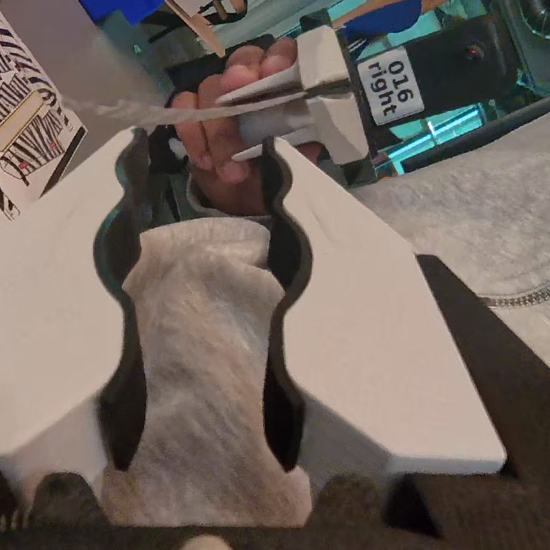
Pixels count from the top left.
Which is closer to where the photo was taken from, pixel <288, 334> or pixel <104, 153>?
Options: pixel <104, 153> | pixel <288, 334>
pixel <288, 334>
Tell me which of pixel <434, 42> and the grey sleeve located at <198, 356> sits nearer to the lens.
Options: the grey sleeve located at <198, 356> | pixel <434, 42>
the grey sleeve located at <198, 356>
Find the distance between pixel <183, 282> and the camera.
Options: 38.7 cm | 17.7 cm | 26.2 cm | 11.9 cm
17.7 cm
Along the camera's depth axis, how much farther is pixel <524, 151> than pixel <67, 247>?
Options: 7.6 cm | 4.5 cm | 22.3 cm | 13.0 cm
22.3 cm
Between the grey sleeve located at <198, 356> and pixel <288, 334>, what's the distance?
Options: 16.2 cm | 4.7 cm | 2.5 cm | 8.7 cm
8.7 cm
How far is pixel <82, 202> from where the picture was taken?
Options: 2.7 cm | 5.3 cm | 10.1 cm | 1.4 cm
10.1 cm
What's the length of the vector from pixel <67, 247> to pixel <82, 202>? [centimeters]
1.3 cm.
